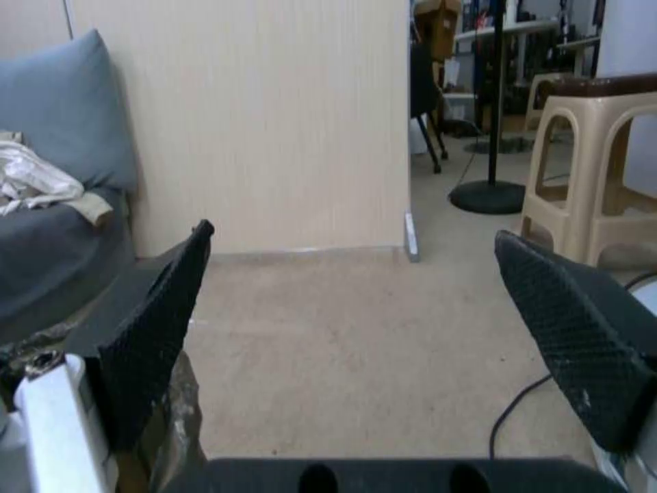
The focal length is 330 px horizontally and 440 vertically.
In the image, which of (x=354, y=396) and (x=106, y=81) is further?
(x=106, y=81)

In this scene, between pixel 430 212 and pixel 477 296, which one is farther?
pixel 430 212

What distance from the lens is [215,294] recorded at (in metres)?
1.19

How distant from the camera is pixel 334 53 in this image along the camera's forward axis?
121.3 cm

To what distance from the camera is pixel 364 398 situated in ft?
2.42

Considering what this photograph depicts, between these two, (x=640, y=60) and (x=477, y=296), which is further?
(x=640, y=60)

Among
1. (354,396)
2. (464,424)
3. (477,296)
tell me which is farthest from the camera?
(477,296)

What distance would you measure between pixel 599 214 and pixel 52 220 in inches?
67.62

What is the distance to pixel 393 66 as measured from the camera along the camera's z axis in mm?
1203

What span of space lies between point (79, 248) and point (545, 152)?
1.69 meters

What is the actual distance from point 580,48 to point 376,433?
461.9 cm

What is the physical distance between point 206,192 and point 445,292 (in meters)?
0.98

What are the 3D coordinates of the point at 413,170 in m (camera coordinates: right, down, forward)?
(0.605, -0.413, 2.424)

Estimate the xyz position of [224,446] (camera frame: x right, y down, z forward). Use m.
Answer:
(-0.212, 0.302, 0.672)

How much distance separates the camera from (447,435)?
0.64 m

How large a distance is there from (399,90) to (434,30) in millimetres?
3543

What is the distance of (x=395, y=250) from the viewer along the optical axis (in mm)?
1349

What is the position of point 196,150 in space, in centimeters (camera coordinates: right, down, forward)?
(-54.1, -29.0, 135.6)

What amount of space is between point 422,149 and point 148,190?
82.63 inches

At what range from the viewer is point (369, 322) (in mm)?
972

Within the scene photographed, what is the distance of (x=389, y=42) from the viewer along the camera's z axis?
46.63 inches

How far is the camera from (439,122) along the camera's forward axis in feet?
11.59

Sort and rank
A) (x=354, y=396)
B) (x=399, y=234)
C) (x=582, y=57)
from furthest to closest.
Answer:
(x=582, y=57) → (x=399, y=234) → (x=354, y=396)
